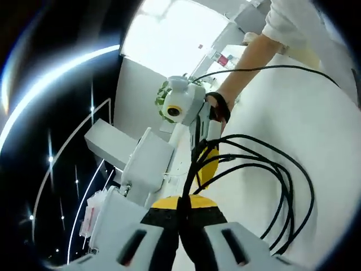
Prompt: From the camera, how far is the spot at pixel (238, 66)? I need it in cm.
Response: Approximately 23 centimeters.

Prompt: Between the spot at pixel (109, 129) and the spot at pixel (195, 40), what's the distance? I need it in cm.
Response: roughly 295 centimeters

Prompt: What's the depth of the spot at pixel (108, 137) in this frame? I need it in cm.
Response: 262 centimeters from the camera.

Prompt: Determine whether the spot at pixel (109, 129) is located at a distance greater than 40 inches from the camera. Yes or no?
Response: Yes.

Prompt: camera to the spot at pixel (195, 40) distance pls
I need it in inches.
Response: Estimated at 68 inches.

